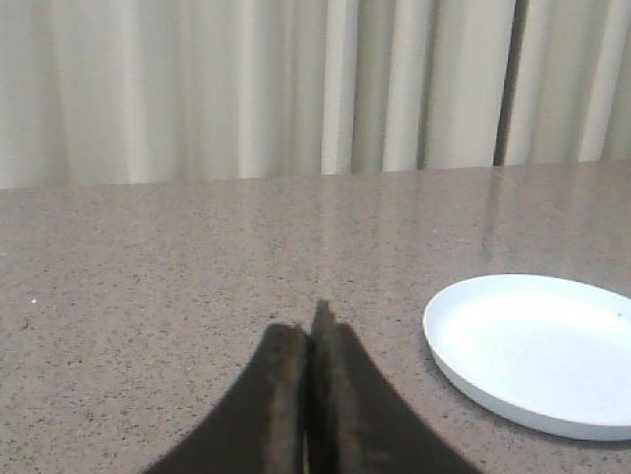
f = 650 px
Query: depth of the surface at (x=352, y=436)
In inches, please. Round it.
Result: 3 in
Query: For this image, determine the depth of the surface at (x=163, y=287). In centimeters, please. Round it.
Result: 54 cm
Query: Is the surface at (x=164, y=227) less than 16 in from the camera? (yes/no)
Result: no
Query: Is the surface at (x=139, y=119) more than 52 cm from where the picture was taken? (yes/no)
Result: yes
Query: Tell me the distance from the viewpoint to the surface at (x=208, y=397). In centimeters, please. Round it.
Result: 41 cm
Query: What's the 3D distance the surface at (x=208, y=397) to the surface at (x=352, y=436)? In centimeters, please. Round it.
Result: 35 cm
